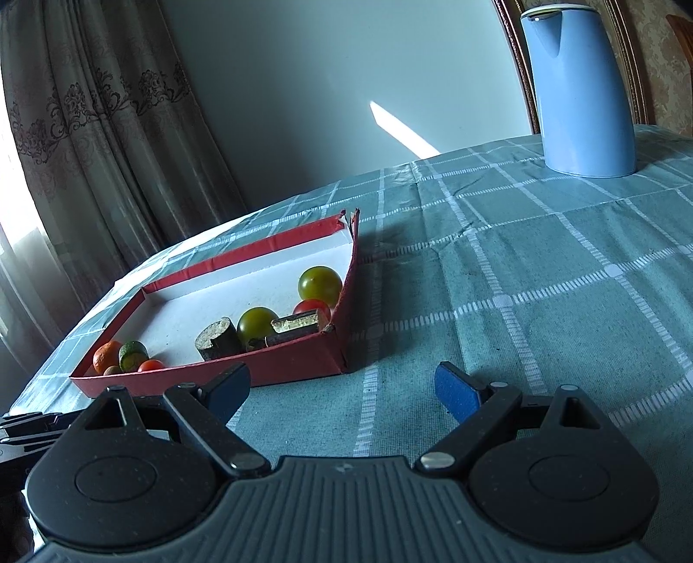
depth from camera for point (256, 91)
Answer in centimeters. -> 106.4 cm.
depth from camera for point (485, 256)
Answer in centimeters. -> 24.1 cm.
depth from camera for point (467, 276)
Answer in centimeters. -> 22.4 cm.
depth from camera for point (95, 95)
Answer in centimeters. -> 73.4 cm.
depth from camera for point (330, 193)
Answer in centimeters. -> 57.6 cm.
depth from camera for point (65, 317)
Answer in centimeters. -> 73.6 cm.
